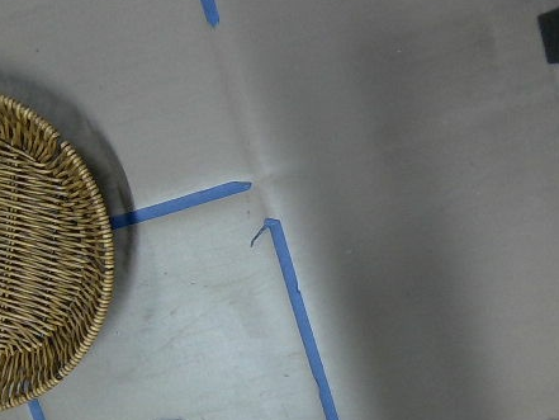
pixel (124,109) depth estimate (cm) = 45.1
pixel (115,386) depth estimate (cm) = 48.0
pixel (128,336) depth estimate (cm) = 47.4
pixel (257,199) depth estimate (cm) = 45.5
